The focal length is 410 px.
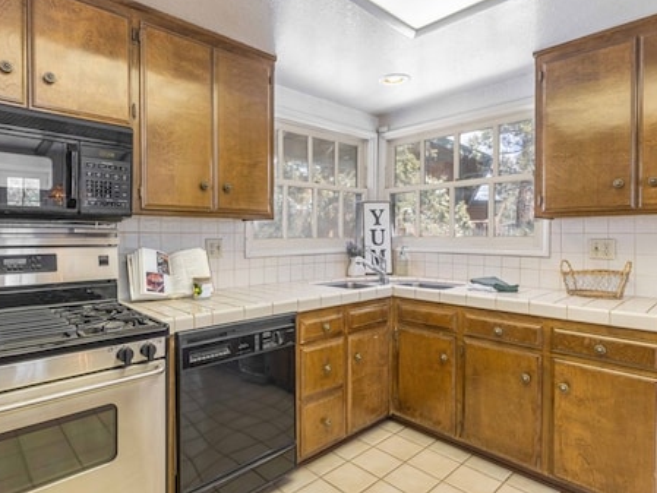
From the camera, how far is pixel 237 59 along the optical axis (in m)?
2.13

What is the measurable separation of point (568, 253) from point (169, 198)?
230cm

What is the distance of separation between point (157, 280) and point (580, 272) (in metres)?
2.31

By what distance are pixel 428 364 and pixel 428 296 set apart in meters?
0.41

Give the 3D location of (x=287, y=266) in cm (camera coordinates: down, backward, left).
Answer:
(14, -287, 29)

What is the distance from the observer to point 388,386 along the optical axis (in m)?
2.62

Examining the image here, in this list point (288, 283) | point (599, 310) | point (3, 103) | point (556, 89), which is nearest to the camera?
point (3, 103)

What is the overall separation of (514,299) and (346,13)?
1.60m

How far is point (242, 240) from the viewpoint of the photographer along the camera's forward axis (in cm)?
259

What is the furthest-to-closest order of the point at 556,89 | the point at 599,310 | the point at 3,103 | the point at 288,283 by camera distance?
1. the point at 288,283
2. the point at 556,89
3. the point at 599,310
4. the point at 3,103

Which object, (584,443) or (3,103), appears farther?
(584,443)

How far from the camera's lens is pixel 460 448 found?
2.38m

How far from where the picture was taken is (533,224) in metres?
2.75

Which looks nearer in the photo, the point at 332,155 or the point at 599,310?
the point at 599,310

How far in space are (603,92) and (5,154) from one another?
266 cm

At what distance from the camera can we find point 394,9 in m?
1.83

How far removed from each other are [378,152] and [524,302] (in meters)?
1.87

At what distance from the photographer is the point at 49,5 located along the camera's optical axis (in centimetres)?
152

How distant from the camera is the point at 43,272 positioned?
1.68 meters

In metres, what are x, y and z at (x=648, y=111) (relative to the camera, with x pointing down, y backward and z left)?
(-0.63, -1.97, -1.48)

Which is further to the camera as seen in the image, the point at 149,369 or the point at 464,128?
the point at 464,128

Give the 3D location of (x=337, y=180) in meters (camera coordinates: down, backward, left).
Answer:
(-0.53, -3.31, -0.06)

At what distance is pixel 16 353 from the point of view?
44.9 inches
